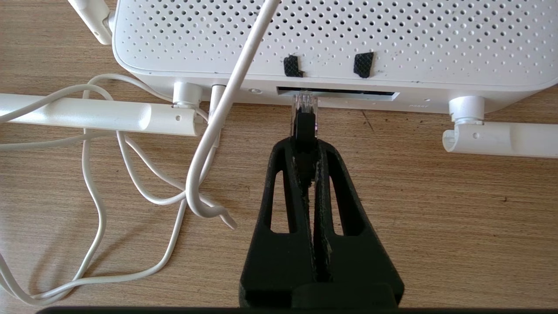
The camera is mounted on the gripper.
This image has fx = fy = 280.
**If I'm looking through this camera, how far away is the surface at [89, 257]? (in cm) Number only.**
17.2

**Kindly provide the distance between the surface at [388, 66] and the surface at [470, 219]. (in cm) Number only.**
9.0

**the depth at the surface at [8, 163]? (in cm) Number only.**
19.2

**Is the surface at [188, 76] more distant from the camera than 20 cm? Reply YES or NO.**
NO

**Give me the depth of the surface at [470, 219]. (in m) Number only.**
0.146

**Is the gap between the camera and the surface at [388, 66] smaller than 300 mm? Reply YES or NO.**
YES

